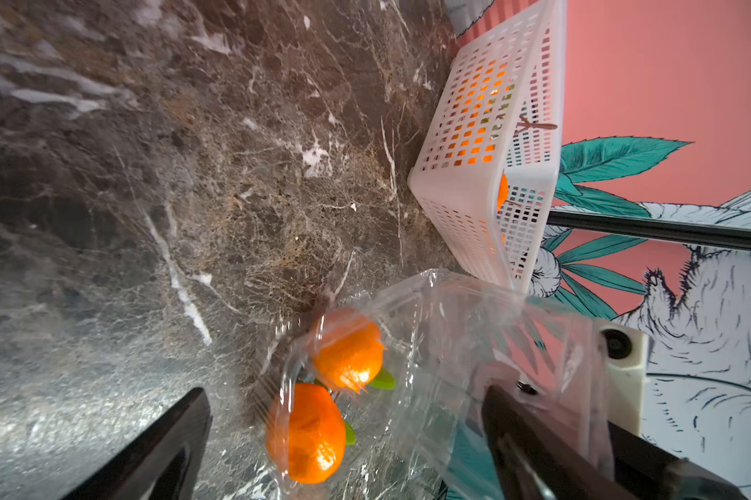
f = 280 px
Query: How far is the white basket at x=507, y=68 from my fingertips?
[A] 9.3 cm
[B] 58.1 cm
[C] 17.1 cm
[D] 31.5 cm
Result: D
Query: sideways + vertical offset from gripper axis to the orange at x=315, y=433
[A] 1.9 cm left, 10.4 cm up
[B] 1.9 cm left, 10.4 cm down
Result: B
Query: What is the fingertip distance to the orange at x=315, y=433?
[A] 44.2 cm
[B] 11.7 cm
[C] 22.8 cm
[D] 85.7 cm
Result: B
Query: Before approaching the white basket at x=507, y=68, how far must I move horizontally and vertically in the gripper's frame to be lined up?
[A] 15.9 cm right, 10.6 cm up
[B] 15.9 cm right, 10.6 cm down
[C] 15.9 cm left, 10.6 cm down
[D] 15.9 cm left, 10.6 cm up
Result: A
